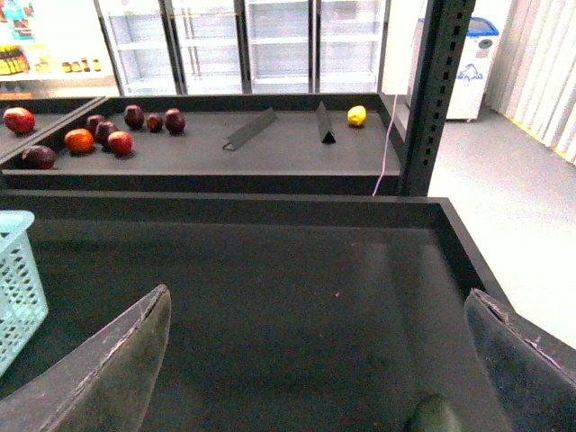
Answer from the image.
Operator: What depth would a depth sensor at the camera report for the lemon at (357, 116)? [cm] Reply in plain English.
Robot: Relative to the camera, the lemon at (357, 116) sits at a depth of 132.1 cm.
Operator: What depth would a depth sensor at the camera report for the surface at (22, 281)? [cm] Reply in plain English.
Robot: Relative to the camera, the surface at (22, 281) sits at a depth of 54.9 cm.
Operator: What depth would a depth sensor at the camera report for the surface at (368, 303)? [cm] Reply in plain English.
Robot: Relative to the camera, the surface at (368, 303) sits at a depth of 62.6 cm.
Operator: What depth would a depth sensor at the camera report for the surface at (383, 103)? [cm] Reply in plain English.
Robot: Relative to the camera, the surface at (383, 103) sits at a depth of 136.2 cm.
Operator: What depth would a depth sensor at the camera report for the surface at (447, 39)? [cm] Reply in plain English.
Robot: Relative to the camera, the surface at (447, 39) sits at a depth of 61.3 cm.
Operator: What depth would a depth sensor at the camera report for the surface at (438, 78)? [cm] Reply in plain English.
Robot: Relative to the camera, the surface at (438, 78) sits at a depth of 65.3 cm.
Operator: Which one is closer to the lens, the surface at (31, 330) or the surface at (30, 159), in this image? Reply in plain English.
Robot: In the depth comparison of the surface at (31, 330) and the surface at (30, 159), the closer one is the surface at (31, 330).
